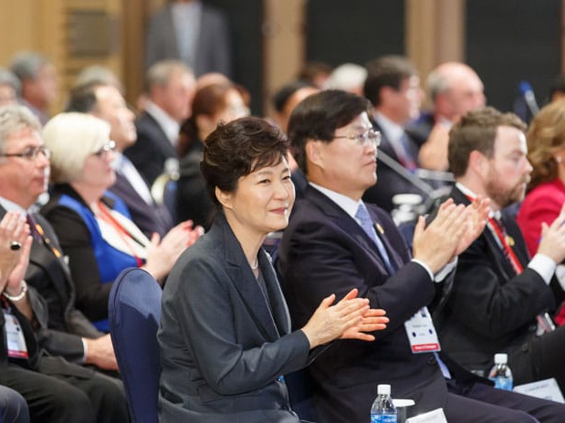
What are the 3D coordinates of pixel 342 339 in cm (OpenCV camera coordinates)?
(17, 37, 622)

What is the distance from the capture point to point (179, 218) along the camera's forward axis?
1054 centimetres

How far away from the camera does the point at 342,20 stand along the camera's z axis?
18637 mm

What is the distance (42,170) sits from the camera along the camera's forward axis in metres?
7.54

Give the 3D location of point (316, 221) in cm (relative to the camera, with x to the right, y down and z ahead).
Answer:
(10, 3, 632)

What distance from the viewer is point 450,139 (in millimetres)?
7800

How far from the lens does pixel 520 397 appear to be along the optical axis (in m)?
6.77

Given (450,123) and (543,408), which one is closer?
(543,408)

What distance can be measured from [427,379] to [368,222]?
1.82 feet

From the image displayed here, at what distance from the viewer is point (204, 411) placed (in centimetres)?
534

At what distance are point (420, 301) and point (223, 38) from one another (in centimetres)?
1221

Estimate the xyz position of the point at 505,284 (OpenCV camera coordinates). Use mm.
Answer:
(734, 242, 7120)

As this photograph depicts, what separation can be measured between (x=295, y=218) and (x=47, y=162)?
149cm

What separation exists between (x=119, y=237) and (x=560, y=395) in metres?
1.88

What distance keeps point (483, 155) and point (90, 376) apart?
1.62 m

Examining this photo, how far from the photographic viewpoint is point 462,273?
7.14 m

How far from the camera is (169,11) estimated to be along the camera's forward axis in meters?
18.0

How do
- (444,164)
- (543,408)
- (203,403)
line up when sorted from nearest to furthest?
1. (203,403)
2. (543,408)
3. (444,164)

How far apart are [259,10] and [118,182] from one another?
355 inches

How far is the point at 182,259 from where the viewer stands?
17.8ft

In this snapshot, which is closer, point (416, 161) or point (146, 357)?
point (146, 357)

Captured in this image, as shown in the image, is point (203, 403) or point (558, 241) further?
point (558, 241)

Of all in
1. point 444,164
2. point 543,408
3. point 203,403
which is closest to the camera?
point 203,403
